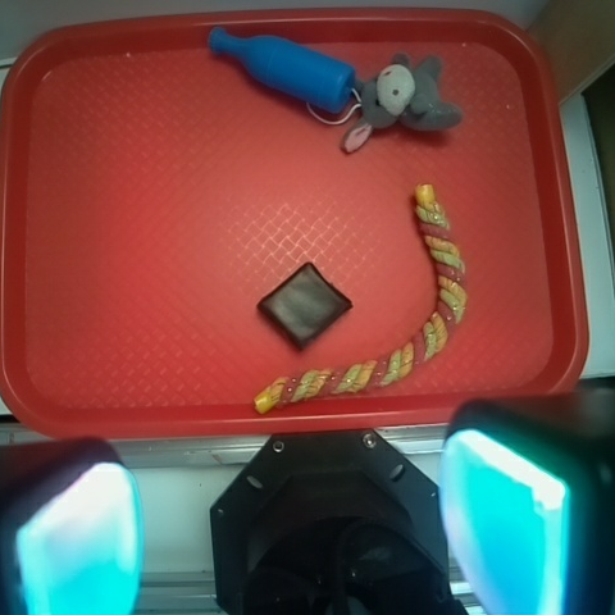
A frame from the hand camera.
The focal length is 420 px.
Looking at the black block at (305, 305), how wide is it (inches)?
Somewhere near 1.6 in.
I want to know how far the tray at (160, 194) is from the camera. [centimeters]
Roughly 28.9 cm.
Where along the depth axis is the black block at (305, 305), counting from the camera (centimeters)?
Approximately 26.5 cm.
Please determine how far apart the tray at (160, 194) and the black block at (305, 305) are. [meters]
I get 0.128 m.
